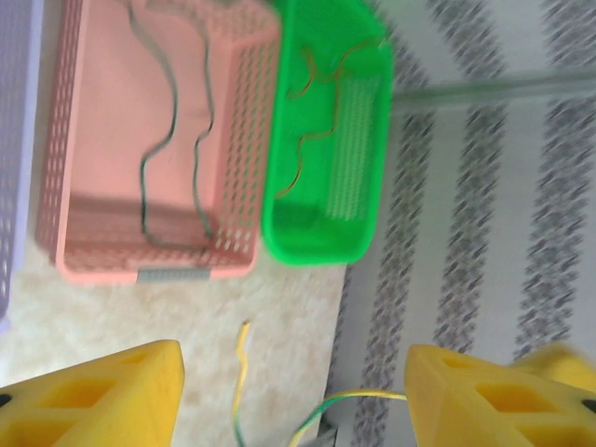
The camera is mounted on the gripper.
Prompt: Right or left — which way should the gripper go to back away from the pink basket at (113, 109)?
Response: right

Prompt: In the image, going from the pink basket at (113, 109) to the purple basket at (21, 16), is the direction up or down?
Response: up

Prompt: Which horizontal side of the purple basket at (21, 16) does the robot's hand occupy in the photo?
Response: right

Prompt: Would the gripper's fingertips be short of the pink basket at (113, 109) after a 100 mm push forward? Write 1 for yes and 0 for no.
Response: 1

